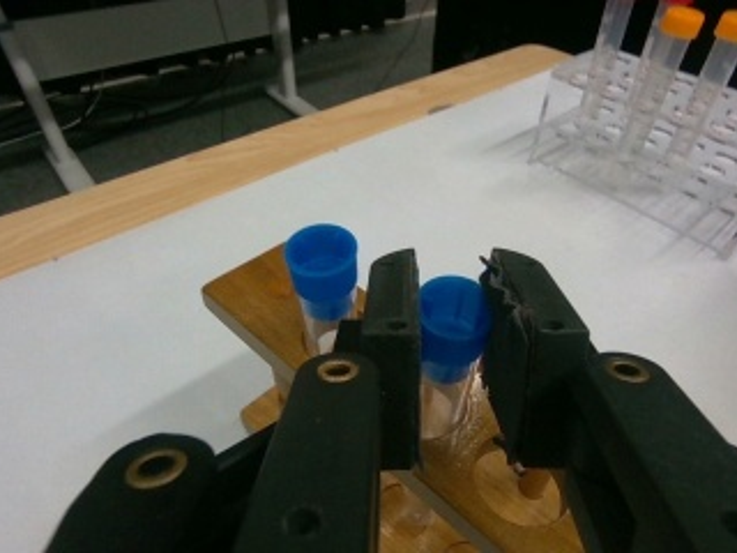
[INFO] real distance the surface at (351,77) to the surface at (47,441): 203.1 centimeters
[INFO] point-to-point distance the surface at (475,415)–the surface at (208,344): 17.4 centimeters
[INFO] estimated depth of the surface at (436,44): 151.0 centimeters
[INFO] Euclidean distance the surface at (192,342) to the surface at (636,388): 22.5 centimeters
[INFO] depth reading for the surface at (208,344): 25.1 centimeters
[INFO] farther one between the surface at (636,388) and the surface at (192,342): the surface at (192,342)
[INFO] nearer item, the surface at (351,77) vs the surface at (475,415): the surface at (475,415)
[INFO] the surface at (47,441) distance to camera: 21.4 centimeters
